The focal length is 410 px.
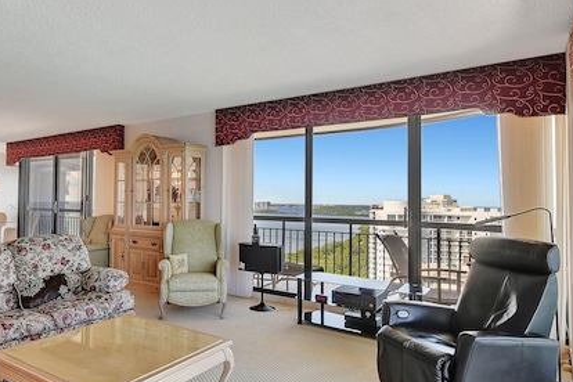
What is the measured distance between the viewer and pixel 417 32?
296cm

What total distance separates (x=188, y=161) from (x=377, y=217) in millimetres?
2396

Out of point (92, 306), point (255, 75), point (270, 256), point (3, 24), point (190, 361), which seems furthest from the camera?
point (270, 256)

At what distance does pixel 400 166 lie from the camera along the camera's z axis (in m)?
4.78

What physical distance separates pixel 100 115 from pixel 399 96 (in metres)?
3.82

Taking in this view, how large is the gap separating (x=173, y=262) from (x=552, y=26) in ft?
12.4

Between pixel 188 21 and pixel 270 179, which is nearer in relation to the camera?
pixel 188 21

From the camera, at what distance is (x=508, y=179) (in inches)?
145

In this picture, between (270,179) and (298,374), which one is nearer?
(298,374)

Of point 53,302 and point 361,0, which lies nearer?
point 361,0

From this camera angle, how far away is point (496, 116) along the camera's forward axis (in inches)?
156

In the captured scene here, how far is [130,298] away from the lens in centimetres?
339

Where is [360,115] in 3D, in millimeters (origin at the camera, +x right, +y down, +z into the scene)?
(716, -751, 4304)

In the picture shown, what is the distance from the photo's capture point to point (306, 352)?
3.42 metres

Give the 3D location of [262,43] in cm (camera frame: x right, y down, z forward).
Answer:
(-19, -107, 304)

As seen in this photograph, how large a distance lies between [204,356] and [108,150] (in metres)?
4.86

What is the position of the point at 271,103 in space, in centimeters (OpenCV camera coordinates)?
(-19, -101, 485)

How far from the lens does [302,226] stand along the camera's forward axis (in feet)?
17.8

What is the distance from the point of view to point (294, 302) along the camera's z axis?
16.4 ft

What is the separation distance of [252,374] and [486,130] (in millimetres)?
3582

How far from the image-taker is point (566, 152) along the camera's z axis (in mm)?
3283

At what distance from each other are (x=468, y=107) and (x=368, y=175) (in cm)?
171

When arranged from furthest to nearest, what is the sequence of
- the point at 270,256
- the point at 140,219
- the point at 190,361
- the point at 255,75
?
the point at 140,219 → the point at 270,256 → the point at 255,75 → the point at 190,361
